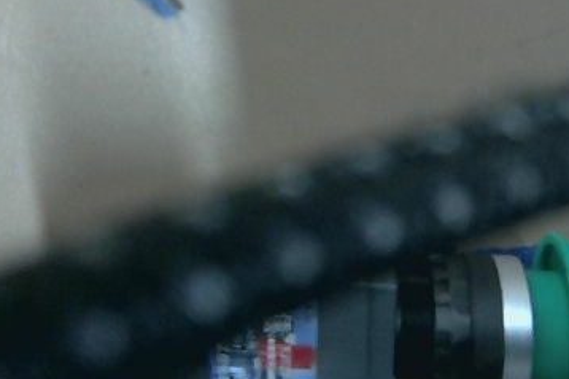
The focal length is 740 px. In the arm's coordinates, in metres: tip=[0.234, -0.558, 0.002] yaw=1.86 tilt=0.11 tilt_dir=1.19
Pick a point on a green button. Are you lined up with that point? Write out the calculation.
Green button: at (553, 333)
Spot straight below the gripper: (423, 353)
Gap right in the image ≈ 0.022 m
Gap up in the image ≈ 0.014 m
Image right, in the arm's axes = (cos(yaw), sin(yaw)) = (cos(1.86), sin(1.86)) = (-0.285, 0.958)
Image up, in the arm's axes = (-sin(yaw), cos(yaw)) = (-0.958, -0.285)
Move = gap right * image right + gap up * image up = 0.022 * (-0.285, 0.958) + 0.014 * (-0.958, -0.285) = (-0.020, 0.017) m
Target = tip + move = (0.234, -0.558) + (-0.020, 0.017) = (0.214, -0.541) m
Distance to move = sqrt((-0.020)^2 + 0.017^2) = 0.026 m
Lined up (within 0.02 m)? 0.026 >= 0.02, so no
